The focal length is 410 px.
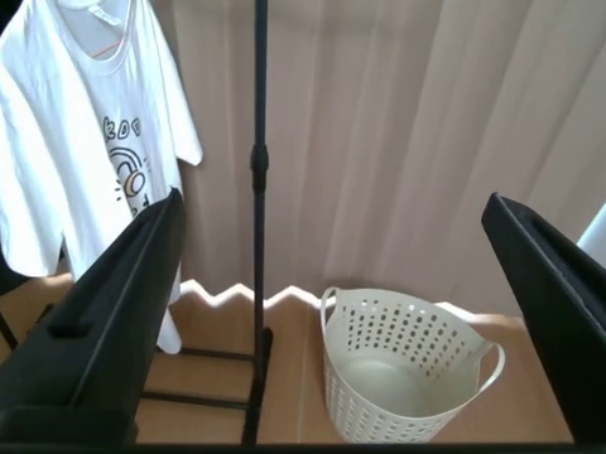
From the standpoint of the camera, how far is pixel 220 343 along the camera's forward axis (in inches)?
49.98

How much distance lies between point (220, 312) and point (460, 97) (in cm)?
96.5

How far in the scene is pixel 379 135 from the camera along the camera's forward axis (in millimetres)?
1071

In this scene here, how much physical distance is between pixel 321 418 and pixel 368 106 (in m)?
0.85

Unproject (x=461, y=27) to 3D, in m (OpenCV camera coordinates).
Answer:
(0.354, -0.446, 0.895)

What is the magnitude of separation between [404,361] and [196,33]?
108.8cm

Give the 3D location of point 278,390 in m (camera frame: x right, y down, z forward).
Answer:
(-0.071, 0.476, 1.169)

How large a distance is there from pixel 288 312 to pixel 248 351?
0.19m

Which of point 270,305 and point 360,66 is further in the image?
point 270,305

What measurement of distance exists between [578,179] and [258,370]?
1.05 metres

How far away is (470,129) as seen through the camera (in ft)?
3.40

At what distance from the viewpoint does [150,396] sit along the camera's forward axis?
1.12 meters

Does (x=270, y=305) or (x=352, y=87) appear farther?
(x=270, y=305)

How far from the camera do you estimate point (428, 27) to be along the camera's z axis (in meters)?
0.90

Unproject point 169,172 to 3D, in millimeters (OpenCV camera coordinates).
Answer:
(-315, -129, 961)

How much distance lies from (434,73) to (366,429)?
0.89 metres

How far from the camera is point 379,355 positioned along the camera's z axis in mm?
1286

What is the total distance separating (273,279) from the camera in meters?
1.42

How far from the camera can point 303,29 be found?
922 mm

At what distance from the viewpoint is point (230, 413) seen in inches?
44.07
